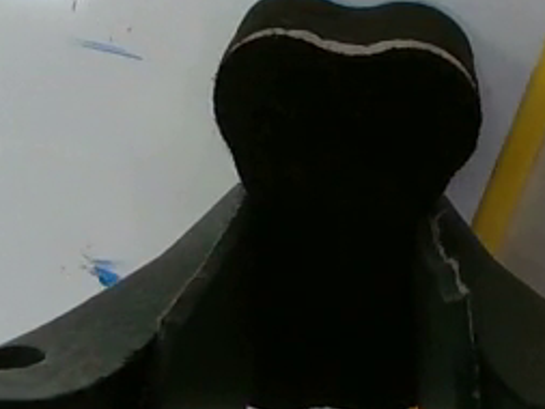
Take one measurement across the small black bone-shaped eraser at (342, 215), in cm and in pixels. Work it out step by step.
True size: about 6.9 cm
Opposite edges: (333, 408), (352, 8)
Size in the image = sqrt((352 - 333)^2 + (408 - 8)^2) = 400 px
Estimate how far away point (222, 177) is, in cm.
19.8
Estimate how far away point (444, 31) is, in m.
0.137
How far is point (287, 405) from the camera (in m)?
0.148
